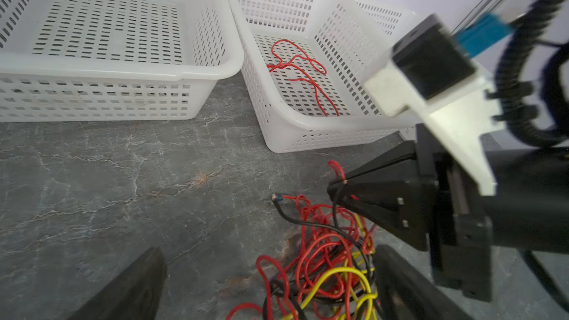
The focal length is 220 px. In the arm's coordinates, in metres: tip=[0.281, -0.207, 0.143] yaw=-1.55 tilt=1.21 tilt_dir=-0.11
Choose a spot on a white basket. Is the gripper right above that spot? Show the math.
White basket: pixel (119, 6)
Where the gripper would land: (213, 302)
Gap right in the picture ≈ -0.206 m
Gap up in the picture ≈ 0.364 m
Picture right, in the arm's axes = (cos(yaw), sin(yaw)) = (cos(-1.55), sin(-1.55)) = (0.021, -1.000)
Picture up, in the arm's axes = (-sin(yaw), cos(yaw)) = (1.000, 0.021)
Move = gap right × picture right + gap up × picture up = -0.206 × (0.021, -1.000) + 0.364 × (1.000, 0.021) = (0.360, 0.214) m
Target = tip + move = (0.281, -0.207) + (0.360, 0.214) = (0.641, 0.007) m
Length of the move = √(0.360² + 0.214²) = 0.419 m
Lined up (within 0.02 m)? 0.419 ≥ 0.02, so no
